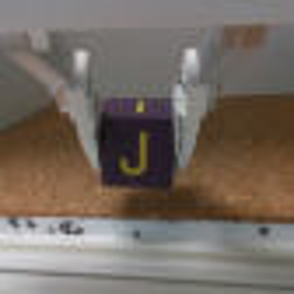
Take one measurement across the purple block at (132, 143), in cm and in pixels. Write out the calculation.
Actual size ≈ 3.5 cm
Edges: (103, 143), (173, 143)
Size in the image = 173 − 103 = 70 px
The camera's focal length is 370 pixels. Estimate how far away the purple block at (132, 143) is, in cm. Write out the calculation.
Distance from the camera = focal length × actual size / size in the image = 370 × 3.5 / 70 = 18.5 cm
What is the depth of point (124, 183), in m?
0.190
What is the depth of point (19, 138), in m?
0.342
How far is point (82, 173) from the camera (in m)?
0.252
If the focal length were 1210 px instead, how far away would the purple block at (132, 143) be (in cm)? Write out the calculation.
Distance from the camera = focal length × actual size / size in the image = 1210 × 3.5 / 70 = 60.5 cm
